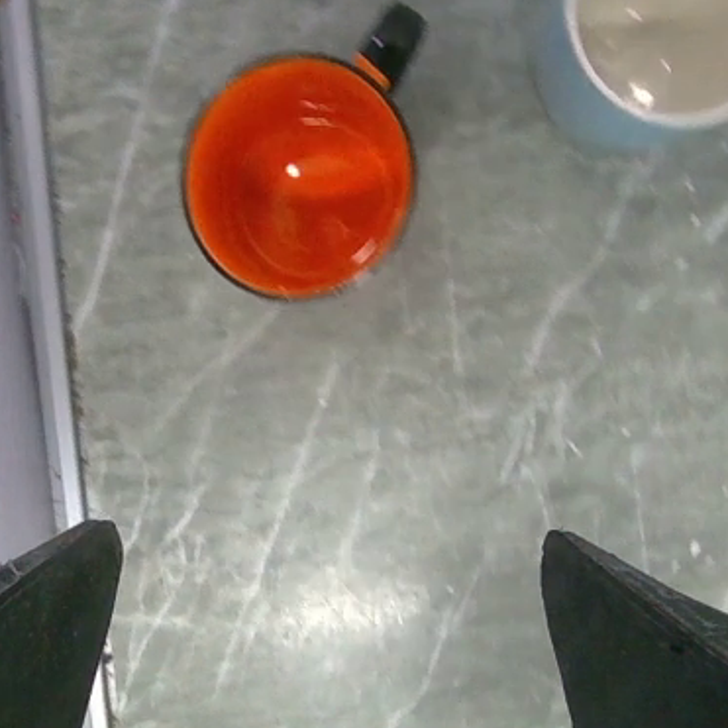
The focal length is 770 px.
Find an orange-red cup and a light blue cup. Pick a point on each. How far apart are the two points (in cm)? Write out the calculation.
Orange-red cup: pixel (299, 159), depth ~ 35.0 cm
Light blue cup: pixel (591, 112), depth ~ 28.0 cm
Gap in the image plane ~ 11.1 cm
Depth gap = 35.0 - 28.0 = 7.0 cm
Distance = sqrt(gap in the image plane**2 + depth gap**2) = sqrt(11.1**2 + 7.0**2) = 13.1 cm
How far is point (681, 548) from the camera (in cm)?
39.1
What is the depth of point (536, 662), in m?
0.409
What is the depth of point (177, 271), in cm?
37.8
